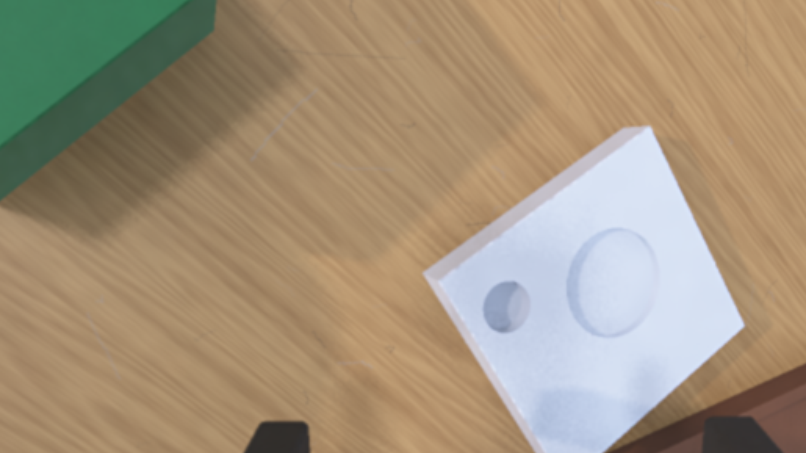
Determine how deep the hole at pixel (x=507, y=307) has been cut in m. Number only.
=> 0.006
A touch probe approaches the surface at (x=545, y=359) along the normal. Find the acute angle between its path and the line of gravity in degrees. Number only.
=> 0
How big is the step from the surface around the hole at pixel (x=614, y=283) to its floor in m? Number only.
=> 0.003
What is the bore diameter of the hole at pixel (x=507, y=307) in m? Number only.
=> 0.016
